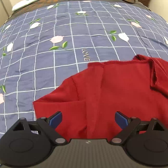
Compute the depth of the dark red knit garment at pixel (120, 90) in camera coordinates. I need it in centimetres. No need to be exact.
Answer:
22
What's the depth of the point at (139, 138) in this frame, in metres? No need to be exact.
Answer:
0.05
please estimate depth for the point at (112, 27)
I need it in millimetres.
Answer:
346
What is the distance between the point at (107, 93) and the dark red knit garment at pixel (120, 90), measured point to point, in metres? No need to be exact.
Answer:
0.03
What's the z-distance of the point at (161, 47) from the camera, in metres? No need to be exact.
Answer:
0.32
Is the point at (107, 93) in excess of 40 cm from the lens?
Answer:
no
